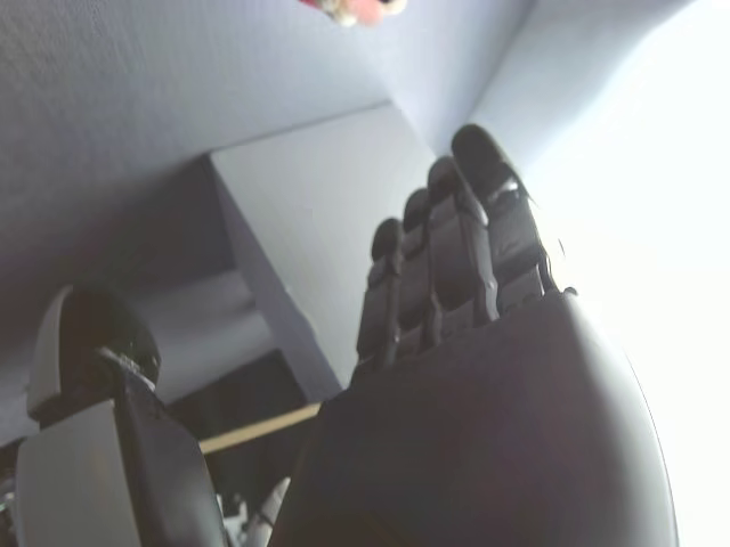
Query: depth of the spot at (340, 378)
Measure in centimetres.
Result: ~20.2cm
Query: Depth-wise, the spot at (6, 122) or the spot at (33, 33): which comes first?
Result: the spot at (33, 33)
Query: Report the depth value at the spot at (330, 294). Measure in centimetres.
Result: ~22.0cm
